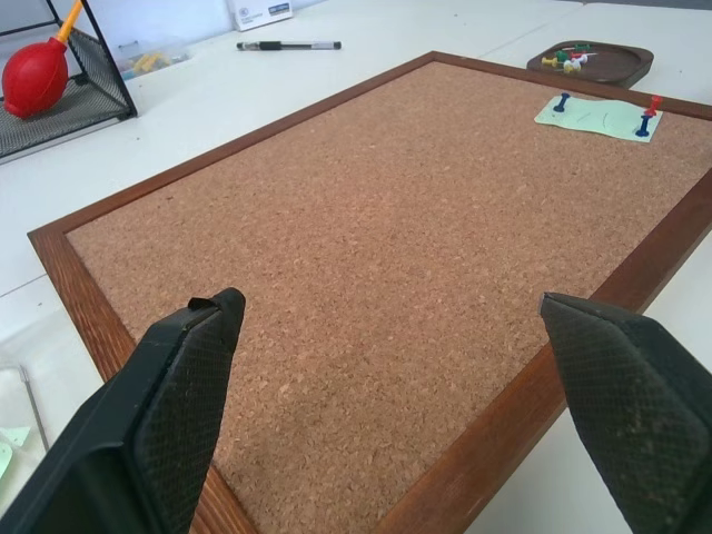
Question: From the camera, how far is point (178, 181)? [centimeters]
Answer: 30.8 centimeters

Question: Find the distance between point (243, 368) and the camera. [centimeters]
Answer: 18.2 centimeters

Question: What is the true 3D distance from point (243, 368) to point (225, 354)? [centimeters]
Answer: 9.3 centimeters

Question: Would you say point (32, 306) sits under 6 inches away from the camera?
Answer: No

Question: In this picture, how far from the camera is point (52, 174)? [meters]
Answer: 0.356 meters

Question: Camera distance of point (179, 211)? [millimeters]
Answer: 278 millimeters

